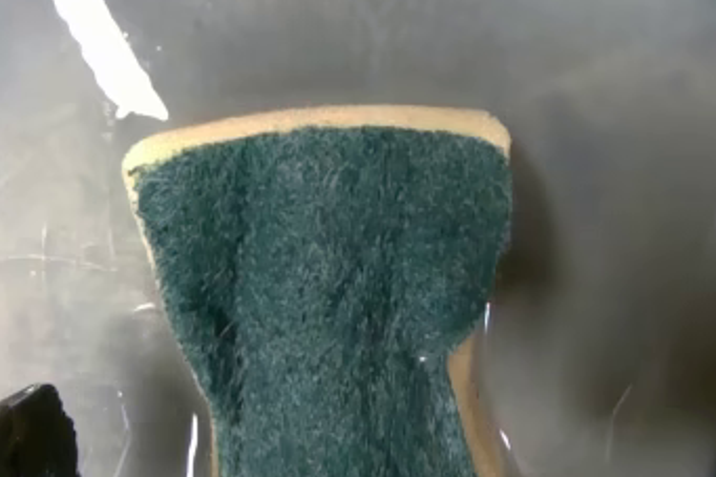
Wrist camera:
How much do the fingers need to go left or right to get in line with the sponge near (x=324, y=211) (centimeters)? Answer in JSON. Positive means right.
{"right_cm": -1.1}

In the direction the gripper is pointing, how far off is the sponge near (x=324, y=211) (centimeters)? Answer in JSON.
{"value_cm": 0.9}

